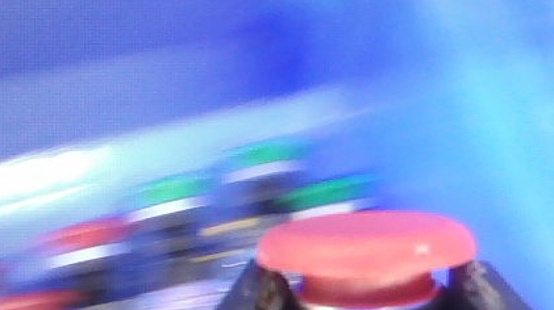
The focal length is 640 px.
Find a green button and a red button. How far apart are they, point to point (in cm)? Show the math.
Green button: pixel (316, 197), depth ≈ 35.3 cm
Red button: pixel (359, 259), depth ≈ 8.7 cm
Gap across the image ≈ 2.7 cm
Depth gap = 35.3 - 8.7 = 26.6 cm
Total distance = √(gap across the image² + depth gap²) = √(2.7² + 26.6²) = 26.7 cm
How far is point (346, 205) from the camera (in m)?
0.346
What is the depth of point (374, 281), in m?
0.087
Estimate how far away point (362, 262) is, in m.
0.087
